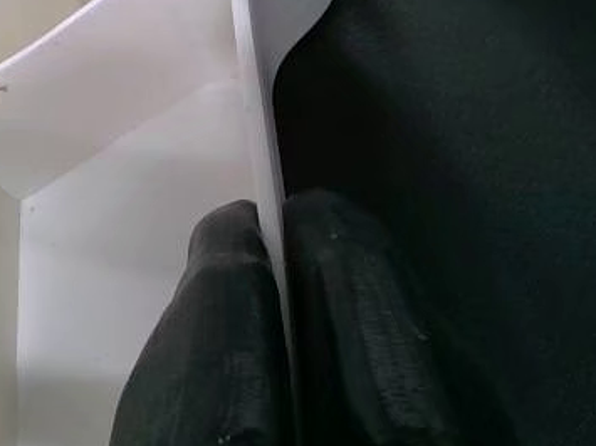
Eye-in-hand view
The point at 276,197 is at a depth of nine centimetres.
The estimated depth of the point at 34,71 from the camera is thirteen centimetres.
The estimated depth of the point at 222,218 from the camera is eight centimetres.
The point at 37,292 appears at a camera distance of fourteen centimetres.
